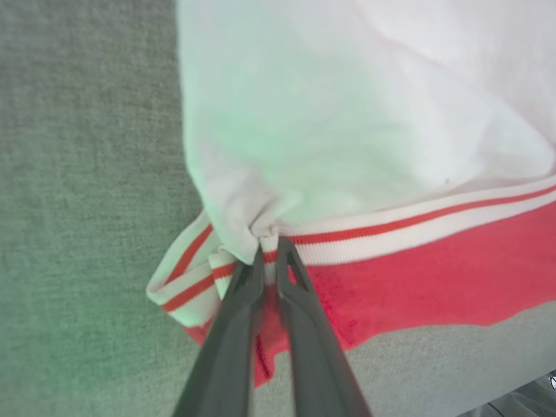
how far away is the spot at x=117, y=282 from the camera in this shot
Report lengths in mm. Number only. 92
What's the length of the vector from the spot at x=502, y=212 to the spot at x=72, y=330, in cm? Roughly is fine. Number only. 19
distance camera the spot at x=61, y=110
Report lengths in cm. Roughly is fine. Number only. 7
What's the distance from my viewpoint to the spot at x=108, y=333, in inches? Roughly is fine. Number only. 4
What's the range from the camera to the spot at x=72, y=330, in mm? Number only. 92
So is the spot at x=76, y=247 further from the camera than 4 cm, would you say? yes
